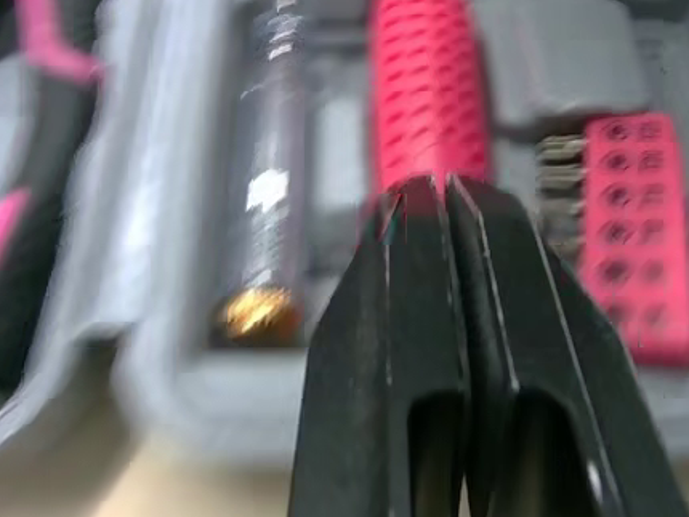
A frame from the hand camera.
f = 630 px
straight-line distance the spot at pixel <585, 207> to the tester at <276, 156> - 2 in
viewer distance to the screwdriver handle at <427, 60> - 5 in
the spot at pixel <585, 207> camera range - 4 in
spatial distance the spot at pixel <0, 125> to the screwdriver handle at <427, 60> - 4 in
lens-to-tester at <276, 156> distance - 5 in
